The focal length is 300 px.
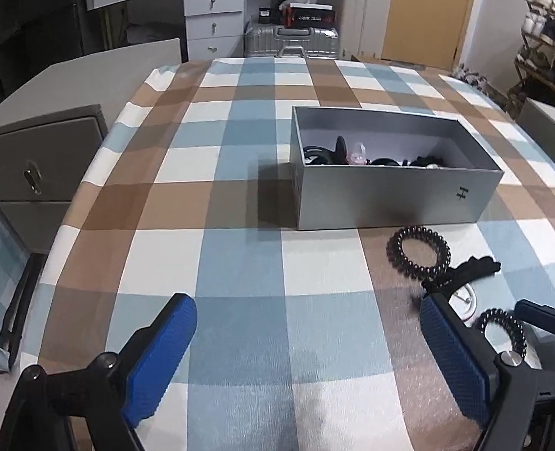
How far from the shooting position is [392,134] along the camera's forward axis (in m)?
0.28

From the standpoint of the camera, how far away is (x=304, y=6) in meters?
1.18

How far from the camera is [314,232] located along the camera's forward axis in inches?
9.58

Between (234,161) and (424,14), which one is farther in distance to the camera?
(424,14)

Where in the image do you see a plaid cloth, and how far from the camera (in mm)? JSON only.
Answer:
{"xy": [234, 157], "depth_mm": 314}

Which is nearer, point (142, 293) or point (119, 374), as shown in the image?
point (119, 374)

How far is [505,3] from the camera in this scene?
124.2 centimetres

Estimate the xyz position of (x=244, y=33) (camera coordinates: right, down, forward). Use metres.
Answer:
(-0.213, -1.087, 1.462)

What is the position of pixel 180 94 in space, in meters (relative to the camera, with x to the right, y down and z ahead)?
(-0.160, -0.207, 0.435)

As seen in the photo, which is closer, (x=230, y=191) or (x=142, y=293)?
(x=142, y=293)

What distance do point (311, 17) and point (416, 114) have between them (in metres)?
1.31

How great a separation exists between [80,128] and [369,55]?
166.9cm

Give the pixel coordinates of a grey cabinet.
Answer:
(39, 167)

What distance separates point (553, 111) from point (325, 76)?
51.6 cm

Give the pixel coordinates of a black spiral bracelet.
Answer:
[419,253]

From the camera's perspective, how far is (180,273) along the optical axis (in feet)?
0.71

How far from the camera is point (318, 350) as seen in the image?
6.98 inches

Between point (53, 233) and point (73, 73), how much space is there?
0.33m

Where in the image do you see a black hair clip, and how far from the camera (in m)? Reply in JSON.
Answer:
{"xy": [464, 272], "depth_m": 0.193}

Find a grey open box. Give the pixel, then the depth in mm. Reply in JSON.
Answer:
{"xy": [393, 196], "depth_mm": 221}

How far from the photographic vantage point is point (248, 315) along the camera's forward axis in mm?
194

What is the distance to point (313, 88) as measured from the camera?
450 mm
